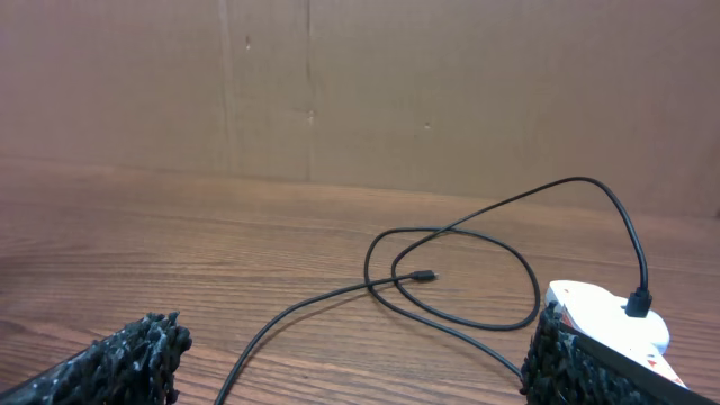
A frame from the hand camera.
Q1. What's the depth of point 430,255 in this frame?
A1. 454mm

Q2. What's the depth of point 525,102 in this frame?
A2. 552mm

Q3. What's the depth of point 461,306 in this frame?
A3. 373mm

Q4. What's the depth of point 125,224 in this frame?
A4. 497mm

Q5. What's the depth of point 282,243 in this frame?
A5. 469mm

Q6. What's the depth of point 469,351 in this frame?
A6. 322mm

